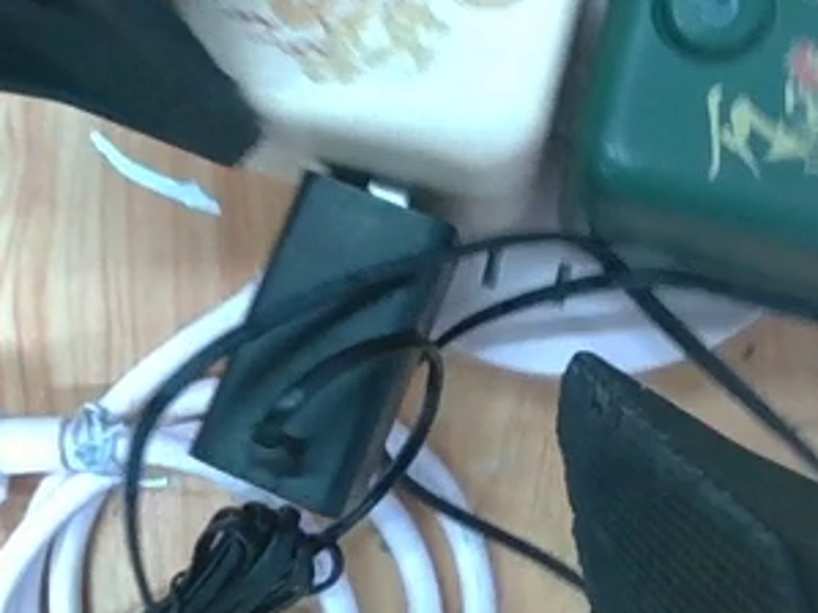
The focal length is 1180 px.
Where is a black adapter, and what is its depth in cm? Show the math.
Pixel: (307, 395)
Opposite edges: (269, 490), (391, 193)
Apparent size = sqrt((391 - 269)^2 + (490 - 193)^2) = 321 px
True size ≈ 4.8 cm
Distance from the camera = focal length * true size / apparent size = 1180 * 4.8 / 321 = 17.6 cm
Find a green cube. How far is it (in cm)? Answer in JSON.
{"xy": [792, 165], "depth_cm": 14.9}
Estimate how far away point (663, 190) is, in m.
0.154
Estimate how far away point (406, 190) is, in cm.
17.8
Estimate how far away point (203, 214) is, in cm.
25.9
